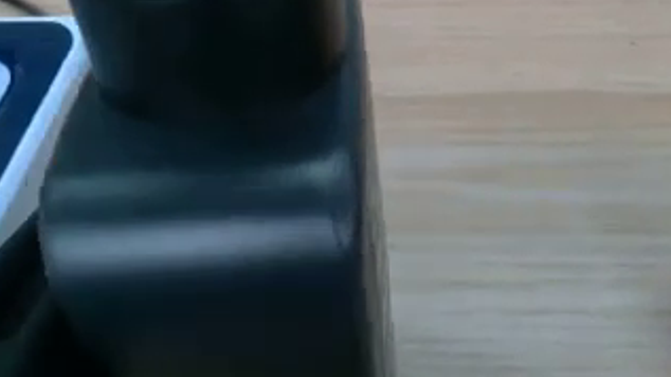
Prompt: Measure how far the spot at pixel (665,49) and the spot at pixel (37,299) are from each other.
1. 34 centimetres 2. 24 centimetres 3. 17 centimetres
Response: 2. 24 centimetres

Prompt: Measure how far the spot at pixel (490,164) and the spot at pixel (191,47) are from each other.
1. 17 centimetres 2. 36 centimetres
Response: 1. 17 centimetres

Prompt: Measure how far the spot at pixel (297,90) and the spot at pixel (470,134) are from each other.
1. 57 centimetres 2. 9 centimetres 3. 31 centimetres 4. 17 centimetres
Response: 4. 17 centimetres

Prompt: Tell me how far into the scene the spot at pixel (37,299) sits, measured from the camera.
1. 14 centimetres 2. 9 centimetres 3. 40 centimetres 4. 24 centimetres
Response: 2. 9 centimetres

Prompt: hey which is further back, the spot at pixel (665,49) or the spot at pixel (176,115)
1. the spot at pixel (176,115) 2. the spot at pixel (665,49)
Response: 2. the spot at pixel (665,49)

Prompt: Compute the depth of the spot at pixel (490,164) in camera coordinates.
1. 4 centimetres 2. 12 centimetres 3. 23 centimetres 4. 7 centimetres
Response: 3. 23 centimetres

